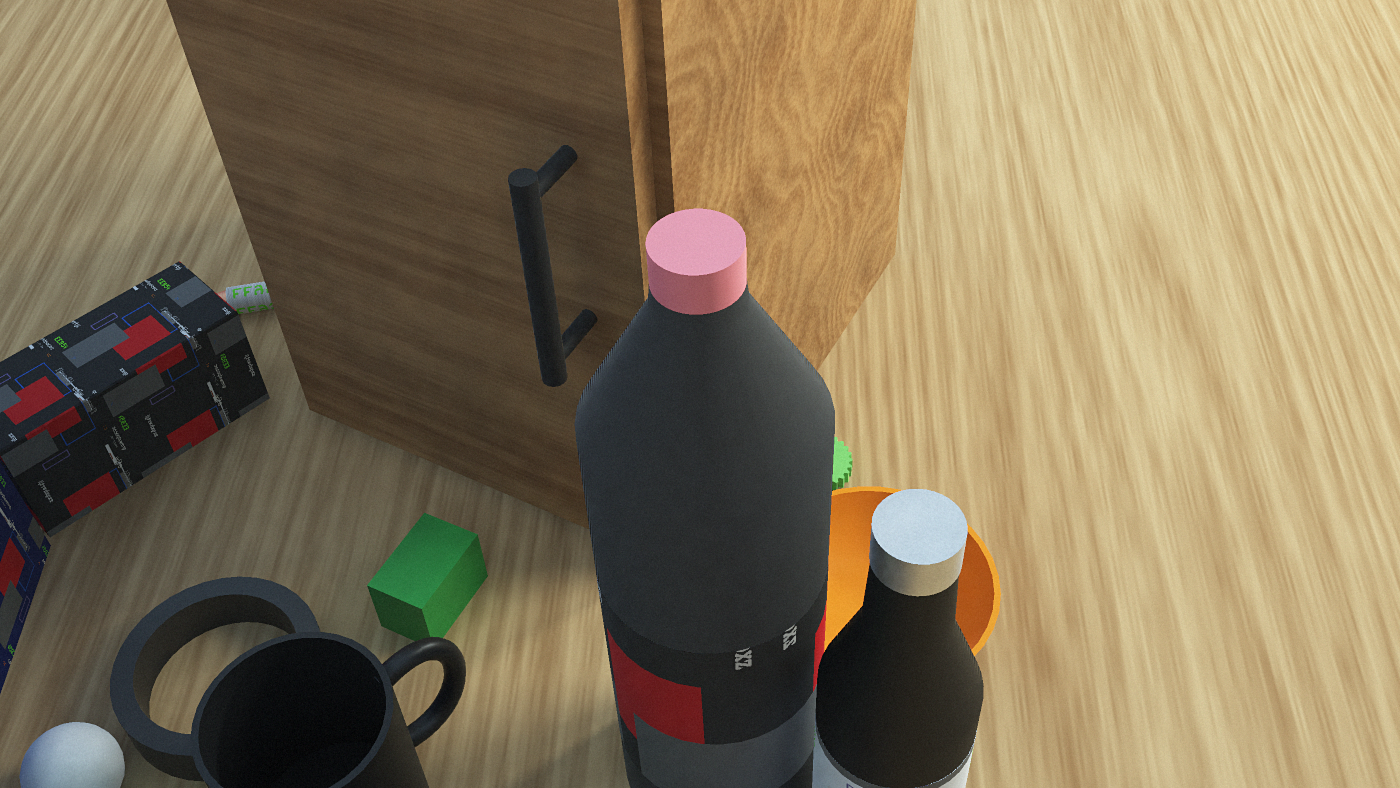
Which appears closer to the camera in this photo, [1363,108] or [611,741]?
[611,741]

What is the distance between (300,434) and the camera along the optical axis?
2.630 feet

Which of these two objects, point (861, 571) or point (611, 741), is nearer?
point (611, 741)

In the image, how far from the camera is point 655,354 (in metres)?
0.445

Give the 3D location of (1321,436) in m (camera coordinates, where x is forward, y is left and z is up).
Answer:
(0.774, -0.333, -0.023)

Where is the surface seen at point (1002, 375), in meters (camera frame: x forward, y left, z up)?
(0.813, -0.170, 0.010)

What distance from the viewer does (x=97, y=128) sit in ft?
3.287

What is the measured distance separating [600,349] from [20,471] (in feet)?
1.032

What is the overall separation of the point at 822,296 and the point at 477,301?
0.210 m

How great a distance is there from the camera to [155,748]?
25.38 inches

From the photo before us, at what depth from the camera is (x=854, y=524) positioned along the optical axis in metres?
0.724

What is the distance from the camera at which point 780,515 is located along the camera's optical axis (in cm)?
46.8

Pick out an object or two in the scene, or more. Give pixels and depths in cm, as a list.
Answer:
- block (428,579): 68.9 cm
- mug (319,715): 64.5 cm

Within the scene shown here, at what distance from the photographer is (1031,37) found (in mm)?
1036

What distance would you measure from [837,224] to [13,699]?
47.1cm

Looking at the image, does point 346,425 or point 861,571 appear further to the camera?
point 346,425

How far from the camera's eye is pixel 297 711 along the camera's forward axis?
63.7 cm

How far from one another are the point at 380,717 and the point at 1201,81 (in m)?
0.700
